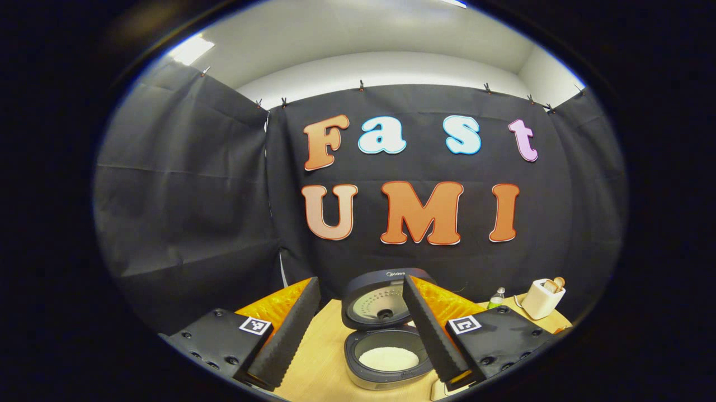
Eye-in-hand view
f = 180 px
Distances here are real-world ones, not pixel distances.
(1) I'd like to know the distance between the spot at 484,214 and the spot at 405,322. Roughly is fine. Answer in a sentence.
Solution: The straight-line distance between the spot at 484,214 and the spot at 405,322 is 25 in.
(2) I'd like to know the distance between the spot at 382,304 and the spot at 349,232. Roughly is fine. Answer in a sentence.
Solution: The straight-line distance between the spot at 382,304 and the spot at 349,232 is 21 in.
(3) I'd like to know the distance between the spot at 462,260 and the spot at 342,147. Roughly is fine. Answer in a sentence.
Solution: The straight-line distance between the spot at 462,260 and the spot at 342,147 is 35 in.
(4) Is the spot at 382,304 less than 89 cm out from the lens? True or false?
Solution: true
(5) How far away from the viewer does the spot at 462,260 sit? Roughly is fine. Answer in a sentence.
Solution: The estimated depth of the spot at 462,260 from the camera is 27 in.
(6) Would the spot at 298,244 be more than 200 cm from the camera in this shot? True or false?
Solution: false
